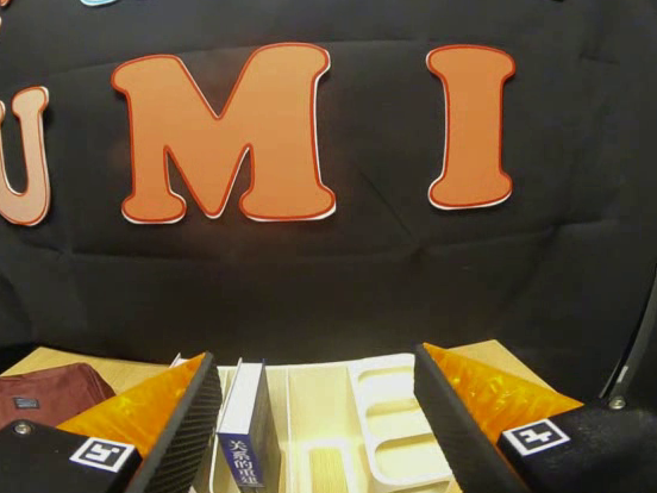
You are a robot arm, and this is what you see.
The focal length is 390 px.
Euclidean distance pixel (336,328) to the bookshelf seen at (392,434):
361 millimetres.
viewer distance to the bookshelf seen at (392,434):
392 millimetres.
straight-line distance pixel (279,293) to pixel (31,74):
749 millimetres.
